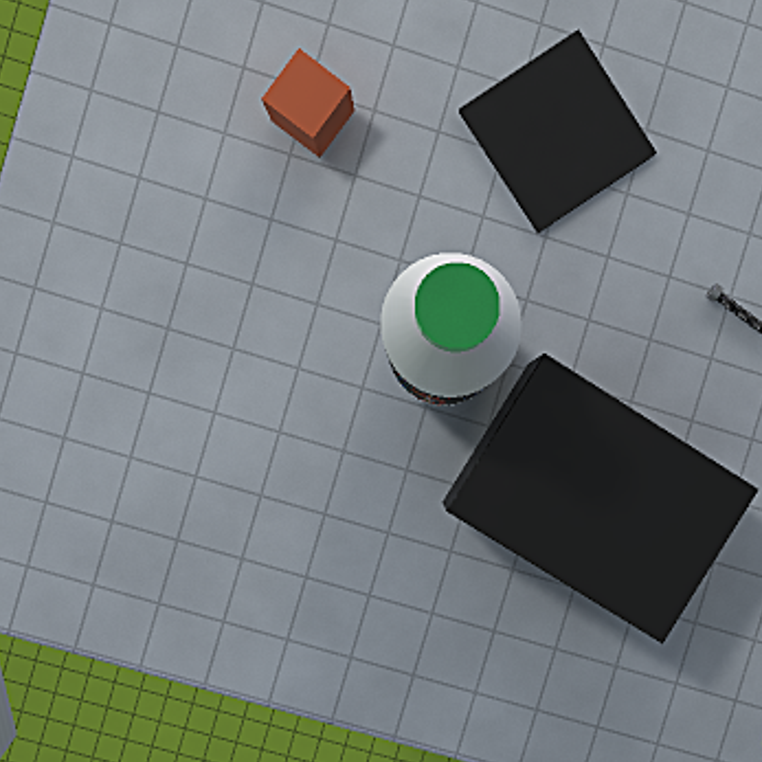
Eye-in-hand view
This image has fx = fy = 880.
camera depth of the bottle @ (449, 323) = 30.8 centimeters
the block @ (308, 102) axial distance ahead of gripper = 37.1 centimeters
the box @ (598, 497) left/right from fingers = 7.3 centimeters to the right
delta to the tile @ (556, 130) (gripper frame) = 5.8 centimeters to the right; 5.5 centimeters up; 40.2 centimeters forward
